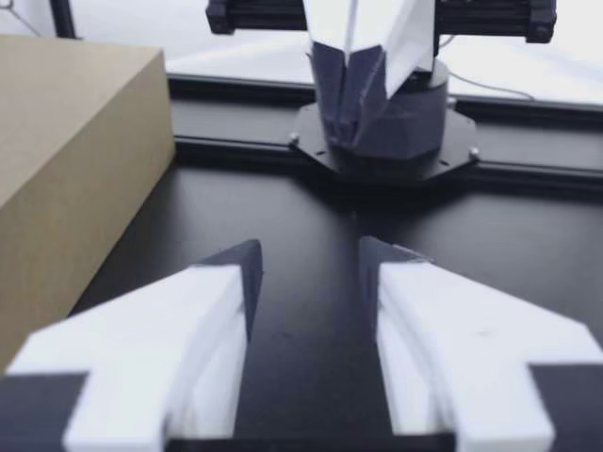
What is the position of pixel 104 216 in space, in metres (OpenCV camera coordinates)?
(-0.177, -0.006, 0.494)

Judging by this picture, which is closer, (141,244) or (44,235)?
(44,235)

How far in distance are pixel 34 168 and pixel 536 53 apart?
694 millimetres

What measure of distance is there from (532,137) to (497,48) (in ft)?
0.743

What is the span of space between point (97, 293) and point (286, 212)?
18.6cm

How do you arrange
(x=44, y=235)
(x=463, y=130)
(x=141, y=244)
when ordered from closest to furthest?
(x=44, y=235) → (x=141, y=244) → (x=463, y=130)

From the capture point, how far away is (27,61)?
1.762 feet

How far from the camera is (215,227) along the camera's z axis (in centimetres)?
54.8

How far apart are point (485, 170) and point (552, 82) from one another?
0.840 feet

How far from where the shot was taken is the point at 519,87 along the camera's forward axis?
2.567 ft

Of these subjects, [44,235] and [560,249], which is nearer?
[44,235]

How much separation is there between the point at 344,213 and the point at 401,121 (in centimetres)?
10.6

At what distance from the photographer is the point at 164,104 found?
23.56 inches

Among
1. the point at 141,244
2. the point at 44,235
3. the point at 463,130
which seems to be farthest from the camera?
the point at 463,130

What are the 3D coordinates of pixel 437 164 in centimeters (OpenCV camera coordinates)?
(11.8, -5.9, 60.6)

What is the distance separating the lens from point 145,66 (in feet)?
1.785

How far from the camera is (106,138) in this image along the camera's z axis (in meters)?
0.483

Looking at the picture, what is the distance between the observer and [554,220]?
56.6 cm

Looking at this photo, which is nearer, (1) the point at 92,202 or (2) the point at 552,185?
(1) the point at 92,202

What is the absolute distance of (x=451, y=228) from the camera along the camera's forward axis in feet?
1.820

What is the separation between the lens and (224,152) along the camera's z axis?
0.646 m

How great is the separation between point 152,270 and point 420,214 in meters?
0.251

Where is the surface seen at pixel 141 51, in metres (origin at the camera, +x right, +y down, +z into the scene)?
(-0.169, -0.163, 0.569)
